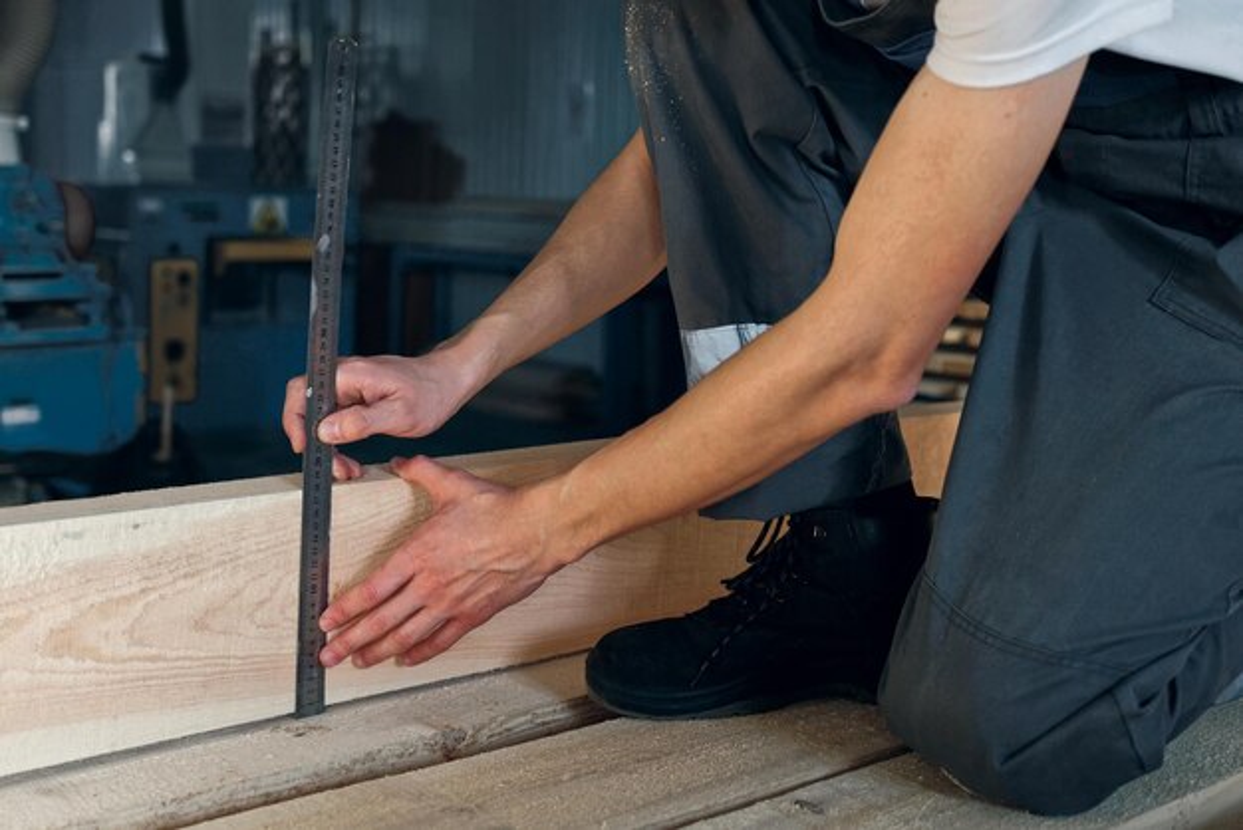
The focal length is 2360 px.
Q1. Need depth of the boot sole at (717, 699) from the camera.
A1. 1.85 m from the camera.

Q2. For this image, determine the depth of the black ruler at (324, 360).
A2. 1.82 m or so.

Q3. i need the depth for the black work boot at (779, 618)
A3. That's 1.89 m.

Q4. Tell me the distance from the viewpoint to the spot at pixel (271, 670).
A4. It's roughly 1.82 m from the lens.

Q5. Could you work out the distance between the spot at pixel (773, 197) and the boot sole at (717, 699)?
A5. Best guess: 0.40 m.

